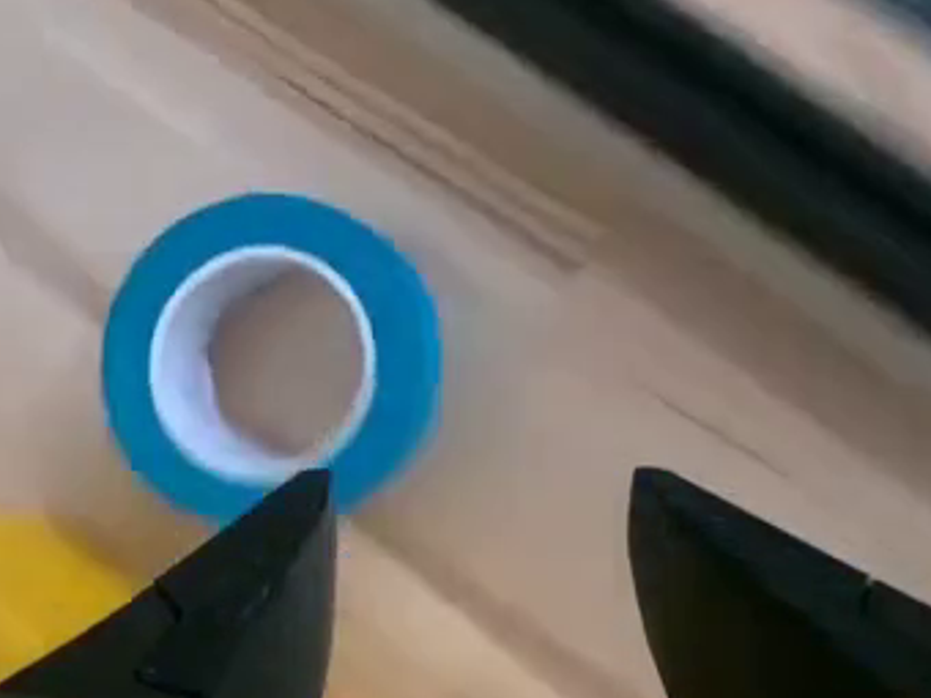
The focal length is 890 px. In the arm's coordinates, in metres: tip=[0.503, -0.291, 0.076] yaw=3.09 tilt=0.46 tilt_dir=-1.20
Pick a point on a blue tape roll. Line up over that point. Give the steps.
Blue tape roll: at (272, 362)
Spot straight below the gripper: (530, 467)
Gap right in the image: about -0.051 m
Gap up in the image: about 0.020 m
Image right, in the arm's axes = (cos(yaw), sin(yaw)) = (cos(3.09), sin(3.09)) = (-0.999, 0.052)
Image up, in the arm's axes = (-sin(yaw), cos(yaw)) = (-0.052, -0.999)
Move = gap right * image right + gap up * image up = -0.051 * (-0.999, 0.052) + 0.020 * (-0.052, -0.999) = (0.050, -0.023) m
New position = tip + move = (0.503, -0.291) + (0.050, -0.023) = (0.553, -0.314) m
Length of the move = sqrt(0.050^2 + (-0.023)^2) = 0.055 m
Already lined up (within 0.02 m)? 0.055 >= 0.02, so no
